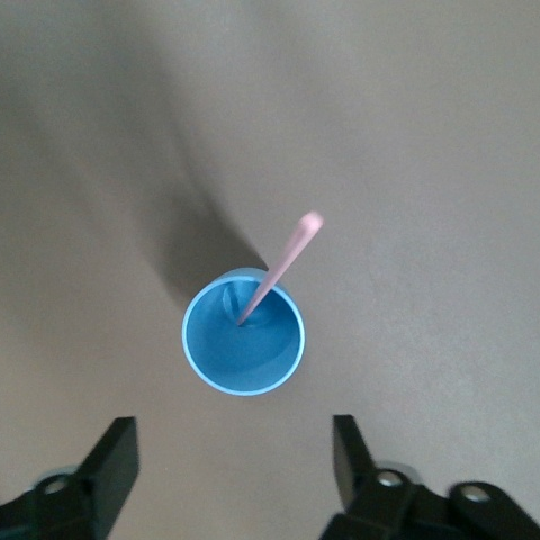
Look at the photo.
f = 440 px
In this image, is the round cup less than 0.12 m from the tips of the fingers? Answer yes or no.
Answer: no
